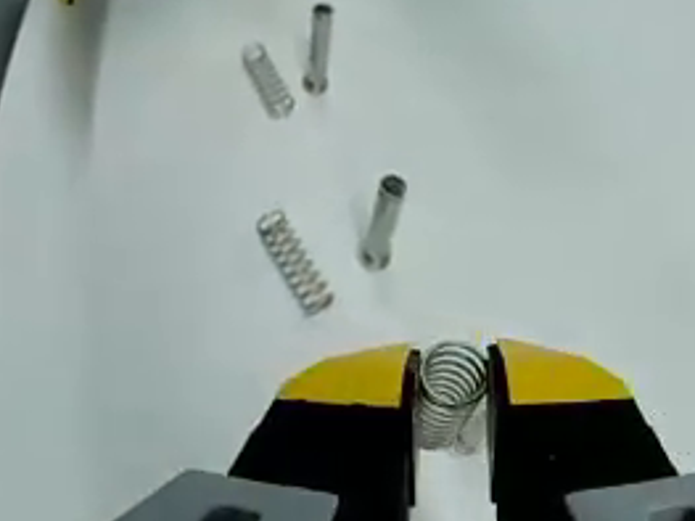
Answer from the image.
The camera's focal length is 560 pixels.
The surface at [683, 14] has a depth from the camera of 0.44m.
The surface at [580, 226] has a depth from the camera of 0.30m.
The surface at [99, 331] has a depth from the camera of 0.24m.
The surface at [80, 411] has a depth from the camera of 0.22m.
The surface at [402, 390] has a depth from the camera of 0.10m.
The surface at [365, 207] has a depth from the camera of 0.29m.
